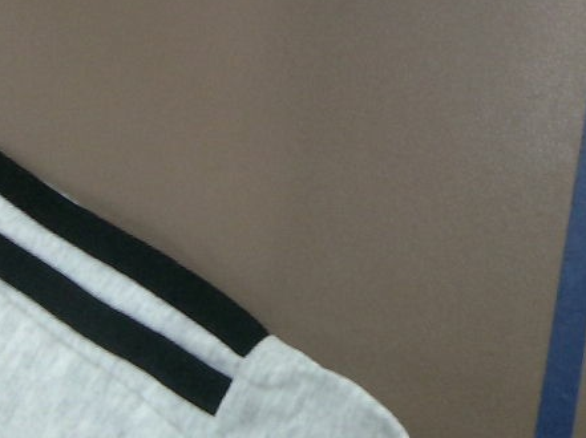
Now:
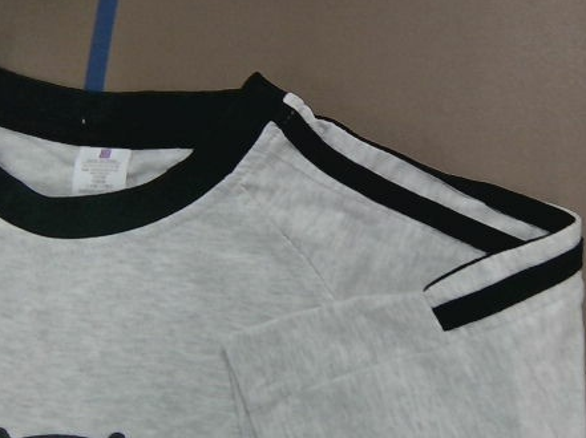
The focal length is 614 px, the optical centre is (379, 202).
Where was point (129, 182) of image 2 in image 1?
out of view
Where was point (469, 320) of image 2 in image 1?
out of view
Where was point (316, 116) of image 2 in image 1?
out of view
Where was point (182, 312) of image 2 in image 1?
out of view
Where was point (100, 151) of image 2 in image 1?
out of view
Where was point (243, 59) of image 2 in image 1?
out of view
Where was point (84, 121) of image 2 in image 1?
out of view
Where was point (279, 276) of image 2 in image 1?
out of view
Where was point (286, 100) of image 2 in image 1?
out of view
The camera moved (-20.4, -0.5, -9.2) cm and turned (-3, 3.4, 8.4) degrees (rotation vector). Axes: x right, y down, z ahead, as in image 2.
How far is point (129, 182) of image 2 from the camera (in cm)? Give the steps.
In image 1: out of view, so can't triangulate
Estimated depth ≈ 29.5 cm
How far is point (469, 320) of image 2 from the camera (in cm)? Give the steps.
In image 1: out of view, so can't triangulate
Estimated depth ≈ 25.0 cm
